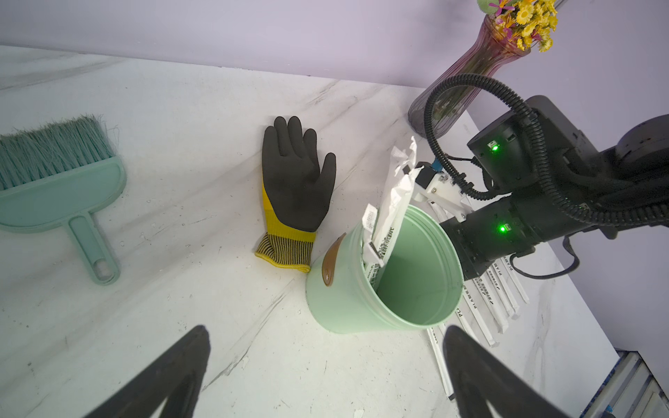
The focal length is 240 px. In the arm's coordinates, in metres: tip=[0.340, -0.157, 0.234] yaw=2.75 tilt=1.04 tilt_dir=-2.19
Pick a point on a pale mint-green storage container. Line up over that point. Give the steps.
Pale mint-green storage container: pixel (414, 276)
Spot straight below the gripper: (262, 348)
Gap right in the image ≈ 0.142 m
Gap up in the image ≈ 0.062 m
Image right, in the arm's axes = (cos(yaw), sin(yaw)) = (cos(2.75), sin(2.75)) = (-0.924, 0.382)
Image up, in the arm's axes = (-sin(yaw), cos(yaw)) = (-0.382, -0.924)
Move = gap right * image right + gap up * image up = 0.142 * (-0.924, 0.382) + 0.062 * (-0.382, -0.924) = (-0.155, -0.003) m
Target = tip + move = (0.340, -0.157) + (-0.155, -0.003) = (0.185, -0.160) m
Distance to move = sqrt((-0.155)^2 + (-0.003)^2) = 0.155 m
Lined up to begin with (within 0.02 m)? 0.155 >= 0.02, so no
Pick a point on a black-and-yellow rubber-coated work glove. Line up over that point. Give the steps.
Black-and-yellow rubber-coated work glove: pixel (298, 187)
Spot straight below the gripper: (262, 348)
Gap right in the image ≈ 0.023 m
Gap up in the image ≈ 0.197 m
Image right, in the arm's axes = (cos(yaw), sin(yaw)) = (cos(2.75), sin(2.75)) = (-0.924, 0.382)
Image up, in the arm's axes = (-sin(yaw), cos(yaw)) = (-0.382, -0.924)
Move = gap right * image right + gap up * image up = 0.023 * (-0.924, 0.382) + 0.197 * (-0.382, -0.924) = (-0.097, -0.173) m
Target = tip + move = (0.340, -0.157) + (-0.097, -0.173) = (0.243, -0.330) m
Distance to move = sqrt((-0.097)^2 + (-0.173)^2) = 0.198 m
Lined up to begin with (within 0.02 m)? 0.198 >= 0.02, so no
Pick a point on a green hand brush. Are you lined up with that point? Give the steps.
Green hand brush: pixel (61, 170)
Spot straight below the gripper: (262, 348)
Gap right in the image ≈ -0.244 m
Gap up in the image ≈ 0.160 m
Image right, in the arm's axes = (cos(yaw), sin(yaw)) = (cos(2.75), sin(2.75)) = (-0.924, 0.382)
Image up, in the arm's axes = (-sin(yaw), cos(yaw)) = (-0.382, -0.924)
Move = gap right * image right + gap up * image up = -0.244 * (-0.924, 0.382) + 0.160 * (-0.382, -0.924) = (0.164, -0.241) m
Target = tip + move = (0.340, -0.157) + (0.164, -0.241) = (0.504, -0.398) m
Distance to move = sqrt(0.164^2 + (-0.241)^2) = 0.292 m
Lined up (within 0.02 m)? 0.292 >= 0.02, so no
